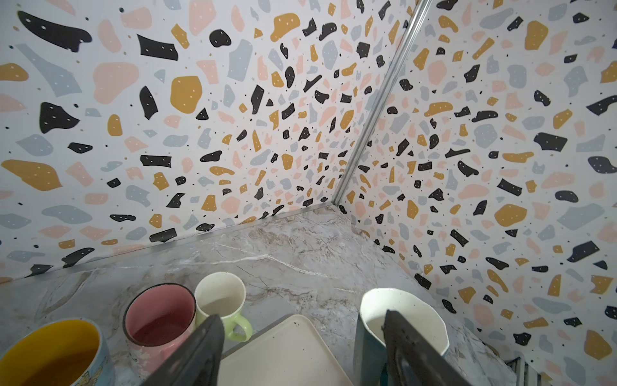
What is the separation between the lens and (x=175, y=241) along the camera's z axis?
22.00 inches

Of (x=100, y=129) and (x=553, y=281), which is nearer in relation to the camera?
(x=100, y=129)

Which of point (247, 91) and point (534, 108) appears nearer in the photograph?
point (247, 91)

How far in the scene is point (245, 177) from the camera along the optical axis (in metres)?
0.603

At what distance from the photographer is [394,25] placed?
0.645 meters

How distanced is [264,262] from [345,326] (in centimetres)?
24.9

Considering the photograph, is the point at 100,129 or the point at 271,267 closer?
the point at 100,129

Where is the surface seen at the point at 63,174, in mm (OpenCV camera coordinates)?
(-397, -44, 355)

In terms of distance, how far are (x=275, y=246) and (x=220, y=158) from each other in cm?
27.6

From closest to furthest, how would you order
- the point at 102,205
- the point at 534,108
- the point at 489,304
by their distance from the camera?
the point at 102,205 → the point at 534,108 → the point at 489,304

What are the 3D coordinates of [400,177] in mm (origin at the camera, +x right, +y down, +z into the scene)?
(352, -86, 792)

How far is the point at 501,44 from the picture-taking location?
575 mm

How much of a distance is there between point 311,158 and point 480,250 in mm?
587

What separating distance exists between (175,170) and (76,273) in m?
0.255

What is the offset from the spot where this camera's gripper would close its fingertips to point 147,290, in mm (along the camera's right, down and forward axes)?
(-231, 69, 224)

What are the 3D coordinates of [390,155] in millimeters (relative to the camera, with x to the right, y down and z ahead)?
(322, -163, 806)

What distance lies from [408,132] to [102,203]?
856 millimetres

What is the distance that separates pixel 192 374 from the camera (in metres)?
0.069

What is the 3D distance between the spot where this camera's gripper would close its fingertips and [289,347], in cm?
40.7

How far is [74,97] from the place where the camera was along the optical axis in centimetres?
31.6

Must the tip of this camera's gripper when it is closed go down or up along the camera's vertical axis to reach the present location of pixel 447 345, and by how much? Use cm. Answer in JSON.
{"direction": "down", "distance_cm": 7.1}

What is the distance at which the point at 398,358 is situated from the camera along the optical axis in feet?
0.259

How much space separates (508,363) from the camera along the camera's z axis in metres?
0.629

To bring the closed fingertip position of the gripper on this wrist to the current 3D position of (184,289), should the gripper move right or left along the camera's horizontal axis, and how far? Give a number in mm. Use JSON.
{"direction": "left", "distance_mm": 187}

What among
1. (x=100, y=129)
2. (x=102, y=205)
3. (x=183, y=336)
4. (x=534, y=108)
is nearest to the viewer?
(x=183, y=336)

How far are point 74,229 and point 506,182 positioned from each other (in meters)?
1.021

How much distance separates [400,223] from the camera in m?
0.812
